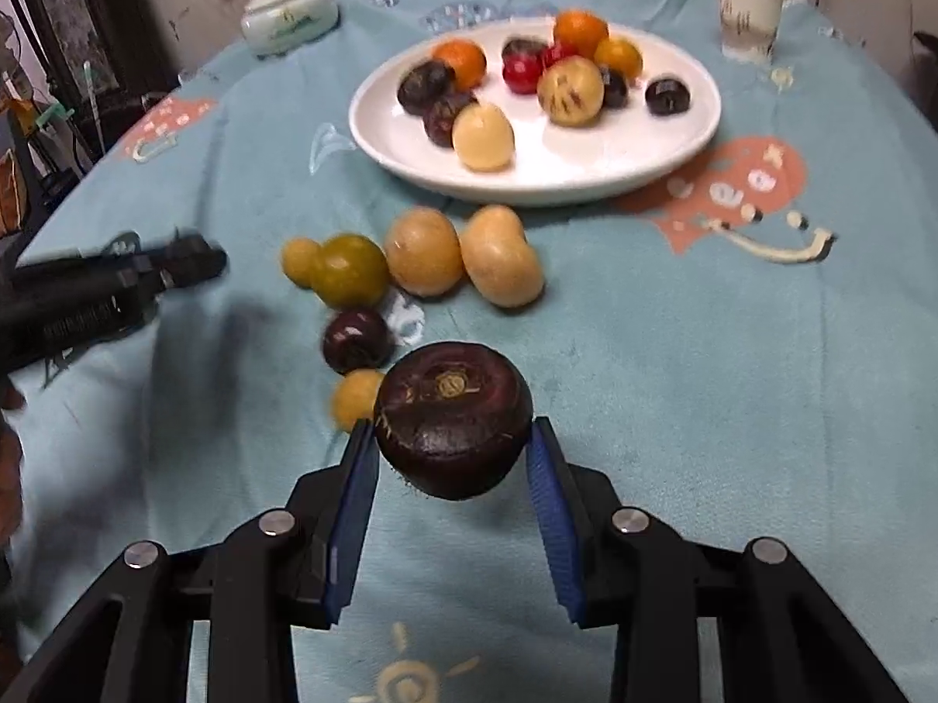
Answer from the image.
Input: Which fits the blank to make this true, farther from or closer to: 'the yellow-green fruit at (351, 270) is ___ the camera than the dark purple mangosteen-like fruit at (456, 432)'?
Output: Farther from
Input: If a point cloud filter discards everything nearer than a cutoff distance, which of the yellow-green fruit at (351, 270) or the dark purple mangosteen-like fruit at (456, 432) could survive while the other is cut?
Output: The yellow-green fruit
